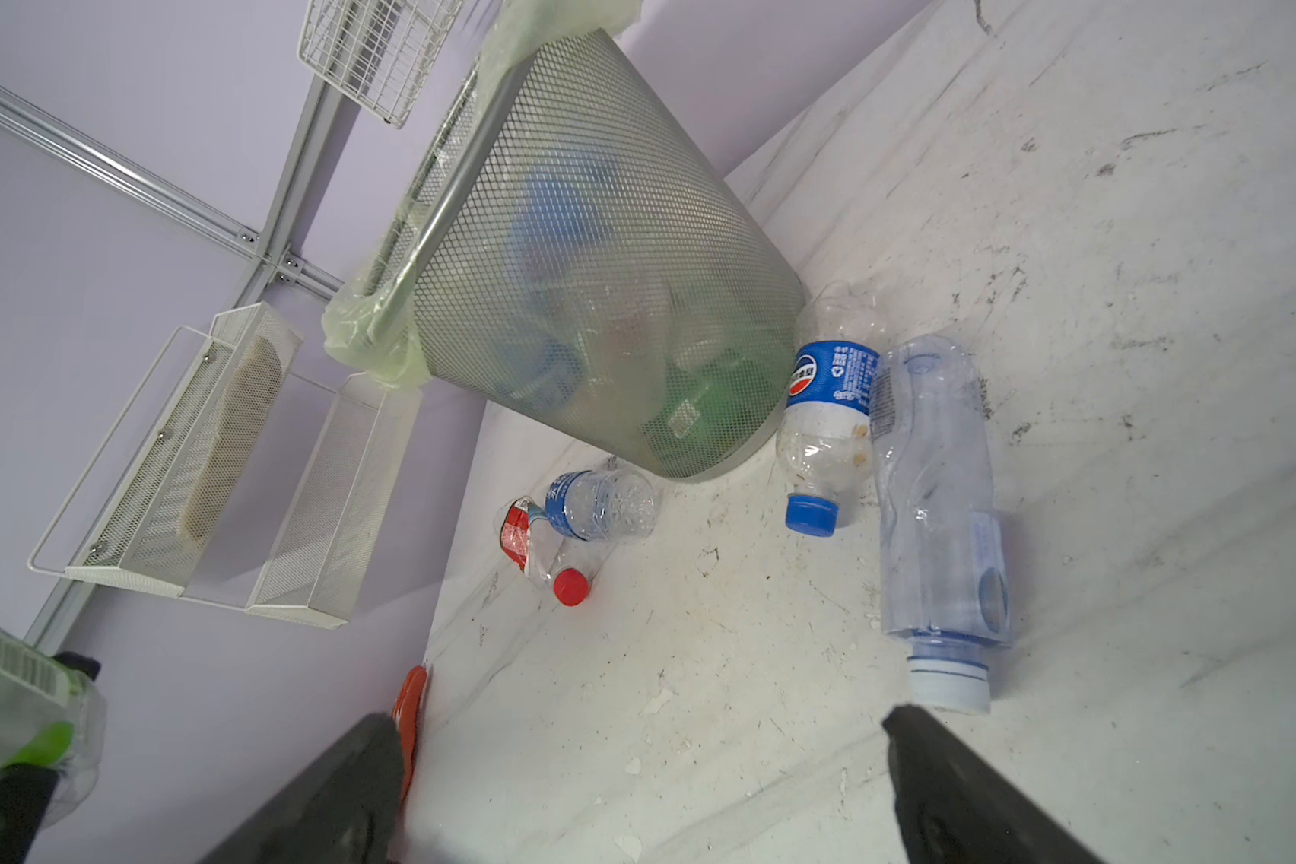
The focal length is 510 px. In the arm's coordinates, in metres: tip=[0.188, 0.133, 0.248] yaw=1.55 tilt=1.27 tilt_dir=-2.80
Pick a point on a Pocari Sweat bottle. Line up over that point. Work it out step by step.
Pocari Sweat bottle: pixel (947, 603)
Going straight down, the gripper lands at: (1049, 790)
Error right in the image ≈ 0.002 m
Error up in the image ≈ 0.066 m
Image right, in the arm's axes = (cos(yaw), sin(yaw)) = (cos(1.55), sin(1.55)) = (0.021, 1.000)
Image up, in the arm's axes = (-sin(yaw), cos(yaw)) = (-1.000, 0.021)
Move = error right × image right + error up × image up = 0.002 × (0.021, 1.000) + 0.066 × (-1.000, 0.021) = (-0.066, 0.003) m
New position = tip + move = (0.188, 0.133) + (-0.066, 0.003) = (0.122, 0.136) m
Distance to move = √((-0.066)² + 0.003²) = 0.066 m
Lined up to begin with (within 0.02 m)? 0.066 ≥ 0.02, so no
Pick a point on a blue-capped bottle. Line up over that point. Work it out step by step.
Blue-capped bottle: pixel (825, 448)
Going straight down, the gripper lands at: (1049, 790)
Error right in the image ≈ -0.038 m
Error up in the image ≈ 0.170 m
Image right, in the arm's axes = (cos(yaw), sin(yaw)) = (cos(1.55), sin(1.55)) = (0.021, 1.000)
Image up, in the arm's axes = (-sin(yaw), cos(yaw)) = (-1.000, 0.021)
Move = error right × image right + error up × image up = -0.038 × (0.021, 1.000) + 0.170 × (-1.000, 0.021) = (-0.171, -0.034) m
New position = tip + move = (0.188, 0.133) + (-0.171, -0.034) = (0.017, 0.099) m
Distance to move = √((-0.171)² + (-0.034)²) = 0.174 m
Lined up to begin with (within 0.02 m)? 0.174 ≥ 0.02, so no
